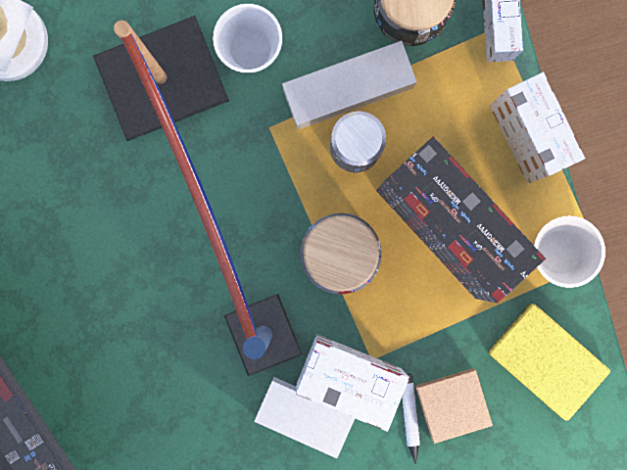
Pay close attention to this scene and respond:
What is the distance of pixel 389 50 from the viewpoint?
180.2 centimetres

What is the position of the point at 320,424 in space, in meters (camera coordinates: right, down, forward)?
(0.007, 0.189, 1.789)

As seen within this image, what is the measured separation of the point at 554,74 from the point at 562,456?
779 millimetres

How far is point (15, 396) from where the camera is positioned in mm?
1658

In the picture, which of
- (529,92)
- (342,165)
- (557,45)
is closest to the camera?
(529,92)

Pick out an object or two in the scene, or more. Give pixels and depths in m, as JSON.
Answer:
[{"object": "cup", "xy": [247, 38], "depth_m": 1.862}, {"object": "jar", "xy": [340, 254], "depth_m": 1.736}]

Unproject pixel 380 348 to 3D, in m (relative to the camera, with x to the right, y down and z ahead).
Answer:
(0.070, 0.117, 1.860)

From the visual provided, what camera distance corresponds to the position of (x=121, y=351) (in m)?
1.86

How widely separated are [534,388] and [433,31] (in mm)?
378

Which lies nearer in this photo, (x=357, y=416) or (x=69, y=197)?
(x=357, y=416)

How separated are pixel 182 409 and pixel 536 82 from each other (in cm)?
50.3

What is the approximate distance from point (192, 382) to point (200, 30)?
0.36 meters

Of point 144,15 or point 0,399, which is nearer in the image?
point 0,399

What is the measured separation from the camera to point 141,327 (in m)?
1.86

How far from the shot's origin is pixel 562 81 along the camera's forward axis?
2489 mm

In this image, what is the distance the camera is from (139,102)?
6.069ft

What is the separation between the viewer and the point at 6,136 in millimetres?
1864

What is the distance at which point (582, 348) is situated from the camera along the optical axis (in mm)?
1832
